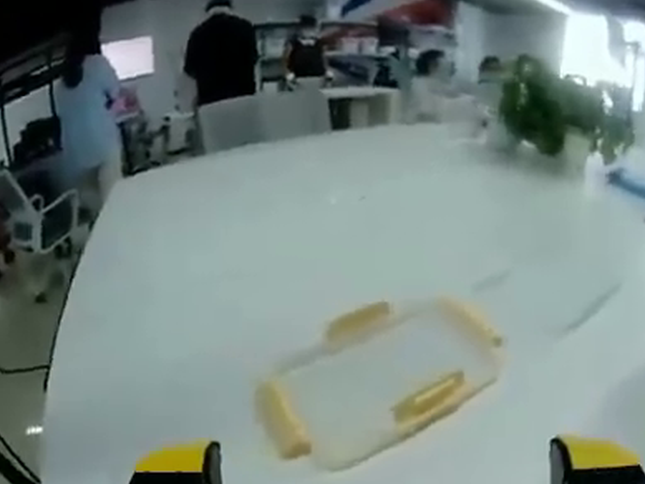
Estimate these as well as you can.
Compare the depth of the white bench at (226, 295) and the surface at (546, 148); which is closer to the camera? Reply in plain English. Answer: Looks like the white bench at (226, 295).
Depth check: is the surface at (561, 426) in front of the surface at (436, 309) from the camera's point of view? Yes or no? Answer: Yes
Tell me how far into the scene the surface at (554, 337) sits, measured from the camera. Reply in plain English. Answer: 0.271m from the camera.
How far apart, point to point, are the white bench at (226, 295) and the surface at (569, 312)? Reply in plain English. Answer: Approximately 0.374m.
Report the point-to-point distance between the surface at (436, 309) and the surface at (554, 337). Reply in plain English. Answer: Just about 0.122m.
Can you tell how far the surface at (488, 38) is from the camera? Reply in plain English. Answer: About 4.618m.
Is it more than 0.1m from the camera to the surface at (569, 312)? Yes or no? Answer: Yes
How far does the camera sit from the surface at (227, 453)? Reply in plain English. Answer: Roughly 0.212m.
